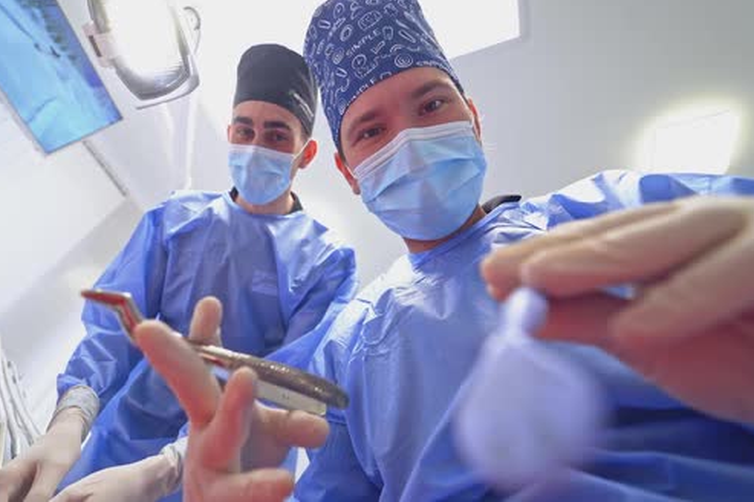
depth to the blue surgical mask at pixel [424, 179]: 45.0 centimetres.
